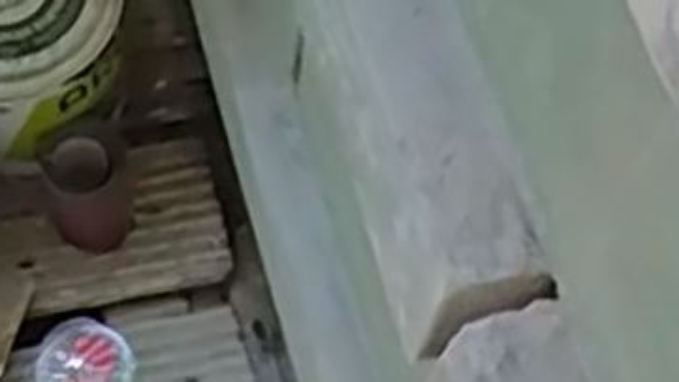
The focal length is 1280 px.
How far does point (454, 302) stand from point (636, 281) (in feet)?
0.282

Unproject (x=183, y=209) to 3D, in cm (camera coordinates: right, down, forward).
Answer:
(-13.6, 1.6, 110.7)

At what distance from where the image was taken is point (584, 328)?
18.61 inches

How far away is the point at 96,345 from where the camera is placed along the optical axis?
949 mm

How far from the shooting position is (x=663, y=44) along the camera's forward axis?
285 millimetres

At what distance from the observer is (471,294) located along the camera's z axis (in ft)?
1.634

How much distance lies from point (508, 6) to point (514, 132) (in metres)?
0.049

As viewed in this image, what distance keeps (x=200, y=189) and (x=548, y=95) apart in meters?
0.682

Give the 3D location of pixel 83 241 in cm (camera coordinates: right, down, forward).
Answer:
(-21.9, 4.4, 108.9)

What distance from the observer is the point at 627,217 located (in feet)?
1.435

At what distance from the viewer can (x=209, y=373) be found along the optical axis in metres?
1.050

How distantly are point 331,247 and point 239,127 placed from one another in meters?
0.133

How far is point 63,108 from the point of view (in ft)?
3.288

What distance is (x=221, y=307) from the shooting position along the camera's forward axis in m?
1.103

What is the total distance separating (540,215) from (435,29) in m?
0.101

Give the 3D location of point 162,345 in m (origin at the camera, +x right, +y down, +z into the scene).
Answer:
(-0.148, 0.129, 1.066)

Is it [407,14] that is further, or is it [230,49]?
[230,49]

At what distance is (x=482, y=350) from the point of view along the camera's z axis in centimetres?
47.6
